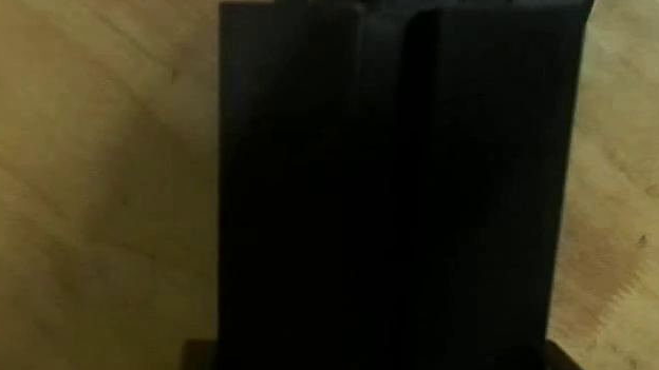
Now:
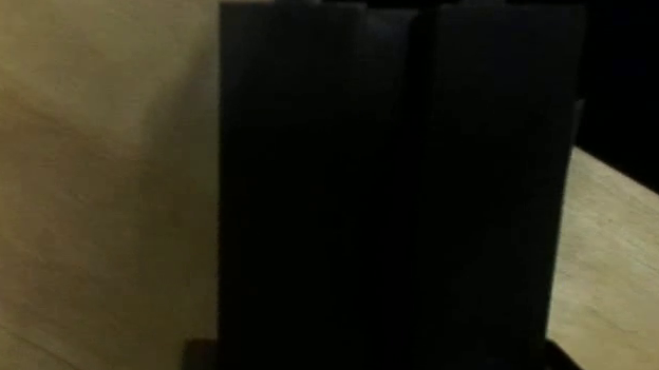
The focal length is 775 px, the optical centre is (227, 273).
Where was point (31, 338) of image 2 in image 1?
[110, 21]
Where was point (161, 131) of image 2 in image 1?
out of view
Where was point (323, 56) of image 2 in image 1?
moved
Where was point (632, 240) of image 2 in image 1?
out of view
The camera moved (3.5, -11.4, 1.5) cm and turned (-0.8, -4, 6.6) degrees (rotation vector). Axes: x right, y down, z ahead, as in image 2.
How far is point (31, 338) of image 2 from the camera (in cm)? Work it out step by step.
In image 1: (110, 21)
Lens distortion: small
With the camera's turn undone = (110, 21) rotated by (0.8, 4, -6.6) degrees = (136, 23)
Disparity in y = 23 − 338 = -315 px
Pixels from centre = 23 − 273 = -250 px
Depth = (focal length × move down − pixels from centre × move ahead) / disparity = (775 × (-11.4) − (-250) × 1.5) / (-315) = (-8835 − (-375)) / (-315) = -8460 / (-315) = 26.9 cm
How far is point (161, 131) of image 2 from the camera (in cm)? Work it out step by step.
In image 1: out of view, so can't triangulate
Depth ≈ 26.0 cm
